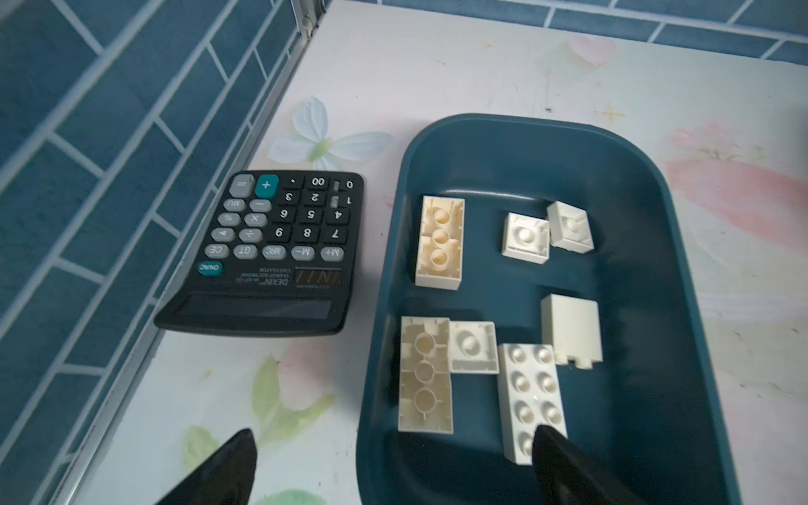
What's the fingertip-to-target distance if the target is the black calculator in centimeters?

15.3 centimeters

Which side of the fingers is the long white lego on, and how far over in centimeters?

Right: 8.3 centimeters

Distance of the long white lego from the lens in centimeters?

17.1 centimeters

